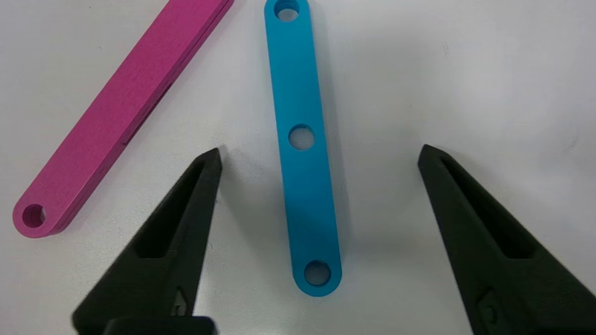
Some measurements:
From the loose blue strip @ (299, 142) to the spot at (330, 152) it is 1.2 cm.
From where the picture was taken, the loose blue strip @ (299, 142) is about 12.4 cm away.
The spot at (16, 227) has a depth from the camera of 11.7 cm.
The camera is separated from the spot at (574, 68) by 12.6 cm.
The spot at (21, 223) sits 11.7 cm from the camera.
